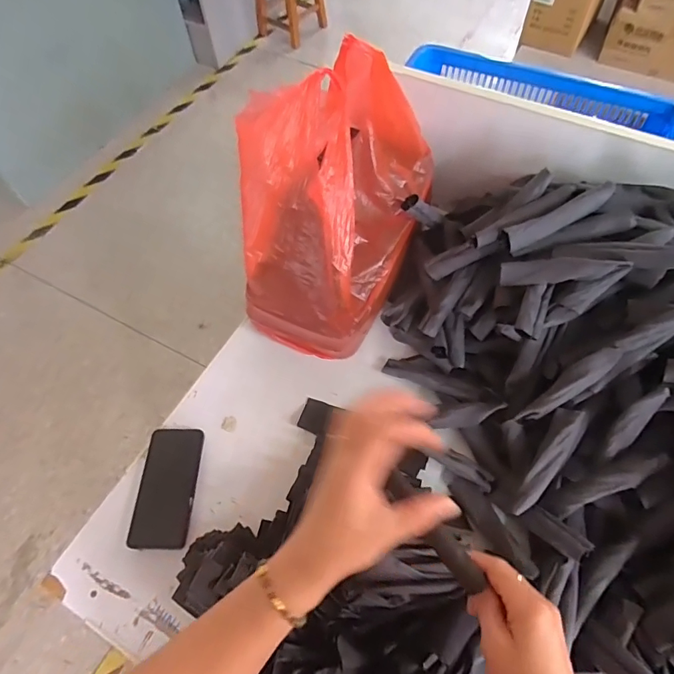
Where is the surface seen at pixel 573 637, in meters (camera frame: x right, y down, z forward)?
(0.263, 0.335, 0.515)

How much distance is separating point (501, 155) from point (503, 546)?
2.014 feet

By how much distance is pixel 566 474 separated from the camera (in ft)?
2.03

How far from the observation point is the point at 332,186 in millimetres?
560

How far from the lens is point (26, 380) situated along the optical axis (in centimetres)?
170.0

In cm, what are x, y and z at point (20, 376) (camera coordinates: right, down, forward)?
(-117.5, 14.7, 171.6)

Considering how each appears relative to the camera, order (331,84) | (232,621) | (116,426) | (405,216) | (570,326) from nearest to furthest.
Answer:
1. (232,621)
2. (331,84)
3. (570,326)
4. (405,216)
5. (116,426)

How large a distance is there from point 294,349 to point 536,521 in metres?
0.42

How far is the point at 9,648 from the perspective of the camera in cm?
123.7

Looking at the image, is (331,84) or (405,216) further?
(405,216)

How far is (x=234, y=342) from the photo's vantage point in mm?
768

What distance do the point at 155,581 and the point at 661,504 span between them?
0.64 m

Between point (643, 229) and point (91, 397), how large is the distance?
1.70m

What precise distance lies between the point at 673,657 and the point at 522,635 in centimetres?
27.5

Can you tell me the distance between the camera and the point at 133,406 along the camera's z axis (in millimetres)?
1707

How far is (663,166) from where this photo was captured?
25.80 inches

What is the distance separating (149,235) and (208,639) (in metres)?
1.93

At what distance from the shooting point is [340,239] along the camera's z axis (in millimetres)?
588

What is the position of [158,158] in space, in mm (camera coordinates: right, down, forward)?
(-865, -869, 2242)

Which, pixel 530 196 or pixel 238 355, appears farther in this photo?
pixel 238 355

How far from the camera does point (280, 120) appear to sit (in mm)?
549

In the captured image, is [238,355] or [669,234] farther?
[238,355]

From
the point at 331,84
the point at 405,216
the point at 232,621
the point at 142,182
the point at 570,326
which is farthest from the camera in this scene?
the point at 142,182
